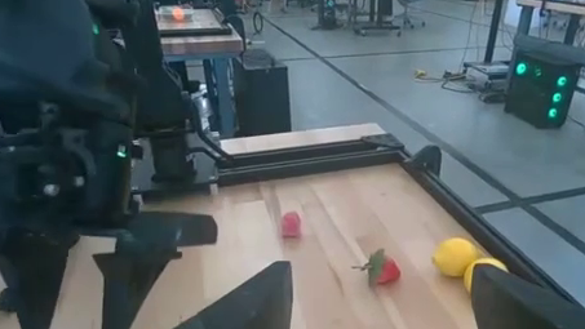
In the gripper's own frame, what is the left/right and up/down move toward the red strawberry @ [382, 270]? 1.1 inches right and 6.1 inches down
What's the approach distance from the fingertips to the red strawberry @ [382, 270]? ~12.3 inches
